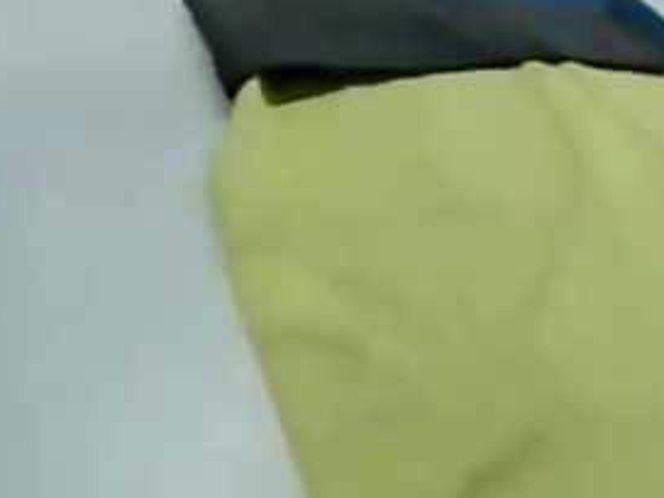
Which object has the greater depth, the yellow garment near (526, 345) or point (281, 201)?
Answer: Point (281, 201).
Which of point (311, 191) or point (140, 323) is the shorter distance from the camera?
Answer: Point (140, 323).
Of the two, point (518, 328) and point (281, 81), which is closest to the camera?
Answer: Point (518, 328).
Give me the direct distance from point (281, 201) to the yellow garment near (526, 345).
Answer: About 10.3 cm.
